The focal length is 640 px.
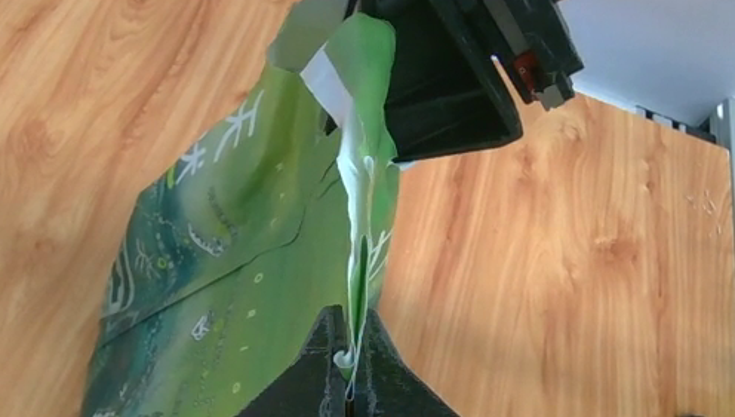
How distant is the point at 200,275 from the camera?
0.276 m

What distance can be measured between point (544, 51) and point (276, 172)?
114mm

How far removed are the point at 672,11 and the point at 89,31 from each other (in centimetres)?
51.3

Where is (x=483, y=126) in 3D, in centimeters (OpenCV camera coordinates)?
(3.9, -2.7, 21.9)

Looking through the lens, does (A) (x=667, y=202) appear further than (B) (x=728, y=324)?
Yes

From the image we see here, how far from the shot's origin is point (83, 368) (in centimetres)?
38.1

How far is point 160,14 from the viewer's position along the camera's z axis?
532mm

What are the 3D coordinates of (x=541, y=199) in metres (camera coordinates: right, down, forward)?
(0.145, -0.007, 0.539)

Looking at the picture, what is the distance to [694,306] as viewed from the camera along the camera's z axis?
52.5cm

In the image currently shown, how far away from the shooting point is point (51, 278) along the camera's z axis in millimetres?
403

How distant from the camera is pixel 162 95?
0.493 meters

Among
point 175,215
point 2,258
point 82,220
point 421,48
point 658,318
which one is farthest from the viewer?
point 658,318

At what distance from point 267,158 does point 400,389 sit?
0.570 feet

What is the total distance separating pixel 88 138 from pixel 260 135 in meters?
0.253

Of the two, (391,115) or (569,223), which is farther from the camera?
(569,223)

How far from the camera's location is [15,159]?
43.7cm

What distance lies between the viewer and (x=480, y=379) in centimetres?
44.5

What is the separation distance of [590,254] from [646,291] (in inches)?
2.14

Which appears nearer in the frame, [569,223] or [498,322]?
[498,322]

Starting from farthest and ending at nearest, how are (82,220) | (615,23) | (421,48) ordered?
1. (615,23)
2. (82,220)
3. (421,48)

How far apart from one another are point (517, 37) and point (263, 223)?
11.6 centimetres

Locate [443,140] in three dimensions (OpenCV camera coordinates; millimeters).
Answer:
(27, -24, 229)

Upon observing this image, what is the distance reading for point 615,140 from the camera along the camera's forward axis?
1.957 feet
